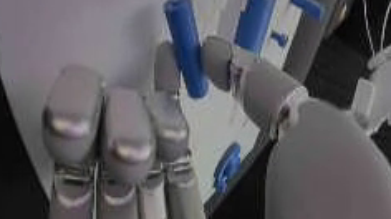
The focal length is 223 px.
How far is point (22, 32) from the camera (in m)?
0.07
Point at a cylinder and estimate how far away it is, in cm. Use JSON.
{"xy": [254, 15], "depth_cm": 15.6}
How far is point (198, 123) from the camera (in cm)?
22.8
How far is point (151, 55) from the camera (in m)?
0.14
